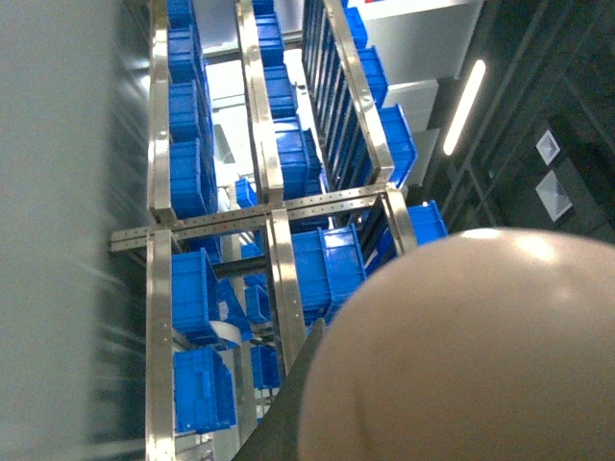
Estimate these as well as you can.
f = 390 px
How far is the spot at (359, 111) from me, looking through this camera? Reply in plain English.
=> It's 2.096 meters away.
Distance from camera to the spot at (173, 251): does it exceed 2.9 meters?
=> No.
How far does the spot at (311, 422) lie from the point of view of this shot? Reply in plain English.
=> Around 0.077 meters.
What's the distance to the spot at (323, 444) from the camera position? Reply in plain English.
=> 0.072 meters or so.
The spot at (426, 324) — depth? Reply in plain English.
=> I'd estimate 0.066 meters.
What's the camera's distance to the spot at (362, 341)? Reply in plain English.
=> Close to 0.072 meters.
